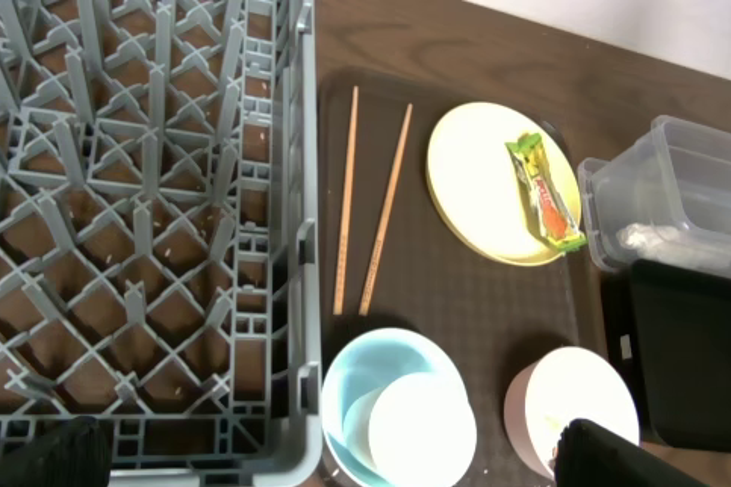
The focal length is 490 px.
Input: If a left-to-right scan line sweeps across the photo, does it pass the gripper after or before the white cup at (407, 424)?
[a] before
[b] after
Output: a
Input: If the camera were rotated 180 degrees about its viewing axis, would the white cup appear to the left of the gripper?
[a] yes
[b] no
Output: a
